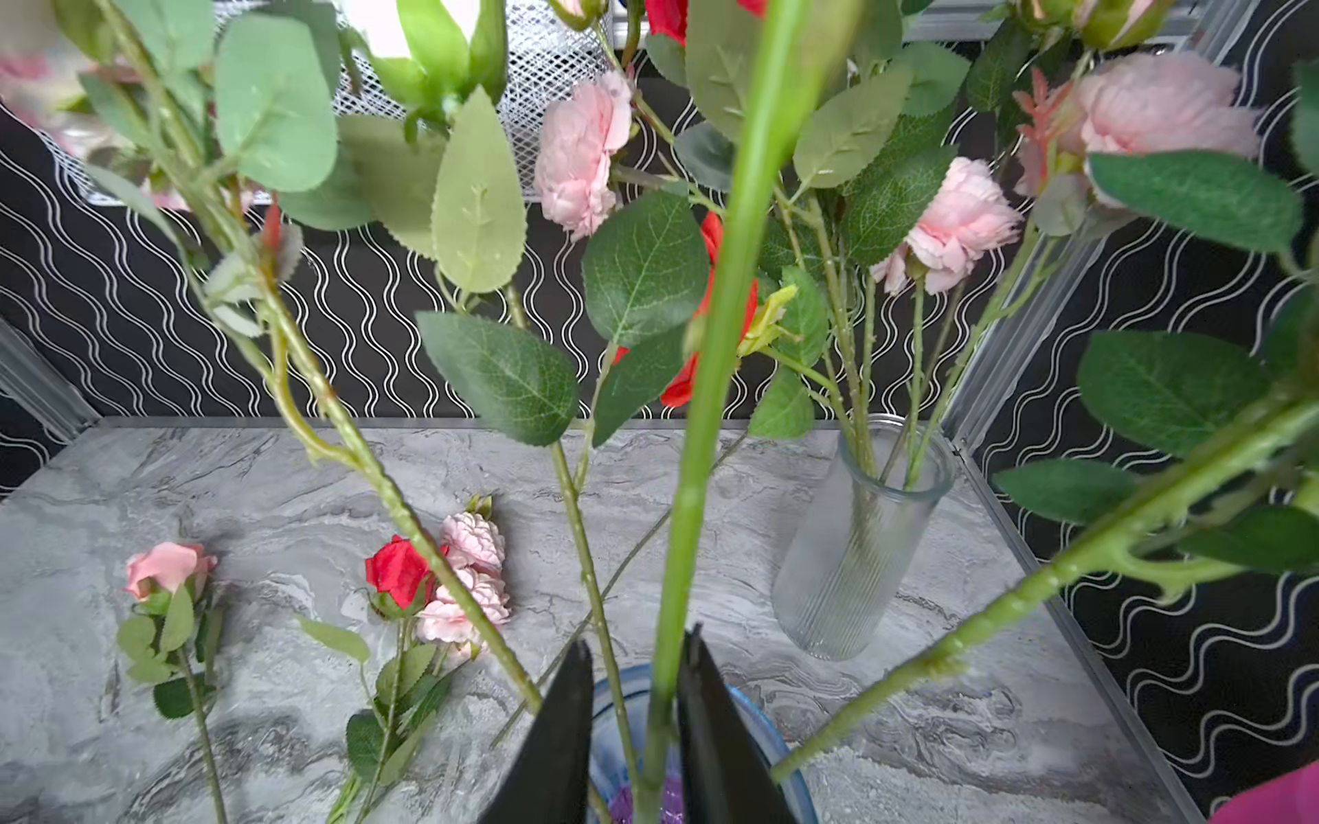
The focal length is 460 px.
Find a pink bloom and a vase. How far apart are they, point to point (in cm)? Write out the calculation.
Pink bloom: at (588, 124), depth ≈ 21.1 cm
Vase: at (863, 524), depth ≈ 29.7 cm
Difference across the image ≈ 25.7 cm
Depth difference = 29.7 − 21.1 = 8.6 cm
Distance = √(difference across the image² + depth difference²) = √(25.7² + 8.6²) = 27.1 cm
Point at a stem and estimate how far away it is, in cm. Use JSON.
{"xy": [185, 665], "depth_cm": 37.8}
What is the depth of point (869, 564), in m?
0.314
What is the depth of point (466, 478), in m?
0.539
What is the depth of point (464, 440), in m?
0.582
